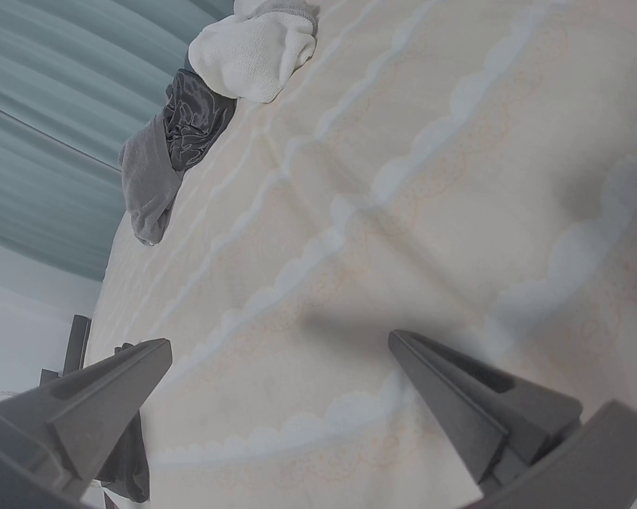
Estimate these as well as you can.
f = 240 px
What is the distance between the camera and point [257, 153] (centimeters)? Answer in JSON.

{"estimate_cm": 20.5}

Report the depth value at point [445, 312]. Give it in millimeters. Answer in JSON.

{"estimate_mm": 81}

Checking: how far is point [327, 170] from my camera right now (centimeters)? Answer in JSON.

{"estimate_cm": 13.9}

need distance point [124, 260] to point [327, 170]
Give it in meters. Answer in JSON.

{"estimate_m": 0.754}

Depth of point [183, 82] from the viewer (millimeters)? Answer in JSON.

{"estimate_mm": 278}

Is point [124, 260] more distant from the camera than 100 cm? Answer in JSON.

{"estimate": false}

